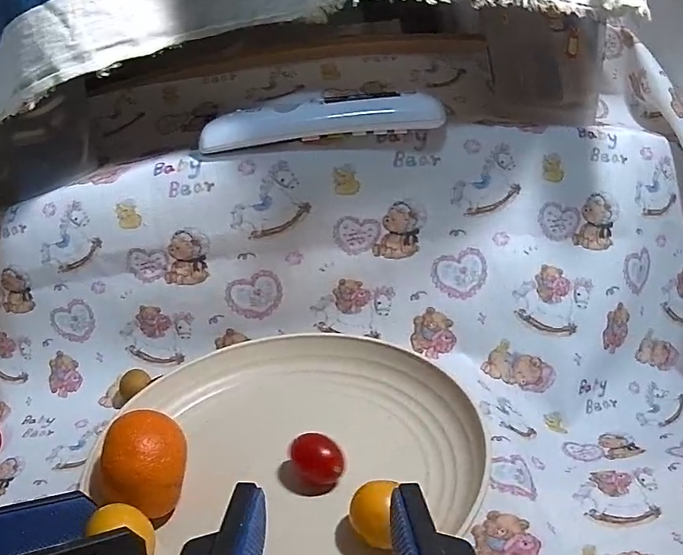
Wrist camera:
Camera-to-point at x=182, y=360 range in centimeters? Return JSON. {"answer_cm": 31.6}
Can you estimate how far the point at x=238, y=264 is from the point at x=395, y=411 in centimeters? Return JSON. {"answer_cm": 13.1}
Looking at this photo, would you say the point at x=444, y=272 is nearer to the camera than the point at x=451, y=521? Return JSON. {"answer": false}
From where this photo was taken, how far away is the point at x=384, y=297 in centimeters? Return JSON. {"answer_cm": 31.5}
Estimate depth: the point at x=325, y=214. Answer in centimeters. Return JSON. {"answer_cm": 29.0}
camera to the point at x=395, y=411 distance pls
Answer in centimeters. Return JSON. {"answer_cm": 25.1}
What's the camera's distance to the point at x=238, y=264 in centimeters? Return JSON. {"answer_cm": 30.1}
